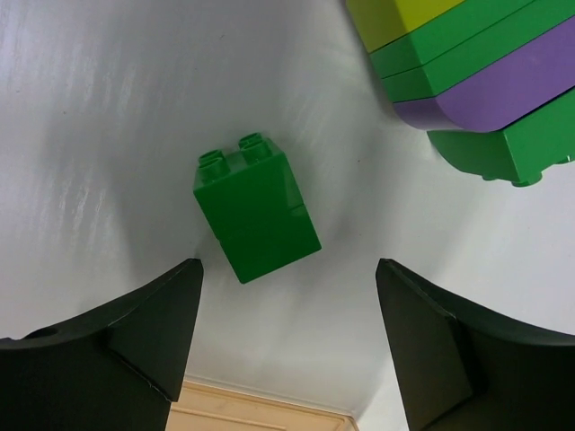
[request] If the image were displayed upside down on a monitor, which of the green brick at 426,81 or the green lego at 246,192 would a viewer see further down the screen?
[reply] the green brick
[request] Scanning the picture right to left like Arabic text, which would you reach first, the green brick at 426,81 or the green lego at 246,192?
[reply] the green brick
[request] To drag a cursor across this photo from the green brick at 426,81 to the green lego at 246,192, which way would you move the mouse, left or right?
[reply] left
